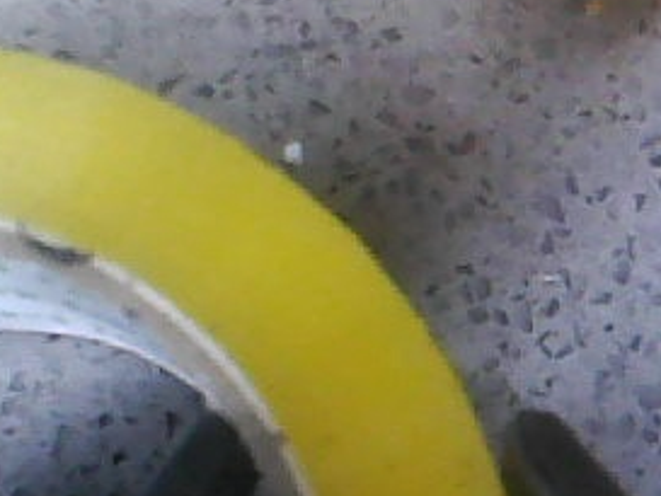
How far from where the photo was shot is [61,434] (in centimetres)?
14.3

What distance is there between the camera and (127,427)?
0.14 metres

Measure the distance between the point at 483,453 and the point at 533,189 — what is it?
0.201ft

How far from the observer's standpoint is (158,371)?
0.470 ft

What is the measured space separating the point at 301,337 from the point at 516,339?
0.184 ft

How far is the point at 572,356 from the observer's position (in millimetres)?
145

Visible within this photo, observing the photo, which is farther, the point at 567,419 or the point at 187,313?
the point at 567,419

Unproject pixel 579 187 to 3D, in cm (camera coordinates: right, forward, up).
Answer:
(3.2, 15.0, 0.8)

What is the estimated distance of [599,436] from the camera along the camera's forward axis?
143 mm

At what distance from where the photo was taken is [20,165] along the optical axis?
0.314 ft

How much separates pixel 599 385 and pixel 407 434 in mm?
57

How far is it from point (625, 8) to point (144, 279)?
8.7cm

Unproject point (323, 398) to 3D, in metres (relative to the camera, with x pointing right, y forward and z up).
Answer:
(-0.001, 0.094, -0.012)

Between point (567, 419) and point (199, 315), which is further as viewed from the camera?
point (567, 419)

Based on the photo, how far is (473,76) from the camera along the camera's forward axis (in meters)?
0.15

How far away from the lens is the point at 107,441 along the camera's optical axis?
0.467 ft

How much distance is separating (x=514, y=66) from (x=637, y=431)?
0.05 m

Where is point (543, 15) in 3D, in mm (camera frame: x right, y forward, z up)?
(28, 155, 30)

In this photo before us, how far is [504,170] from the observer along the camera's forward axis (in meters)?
0.15

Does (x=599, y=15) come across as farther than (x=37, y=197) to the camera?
Yes
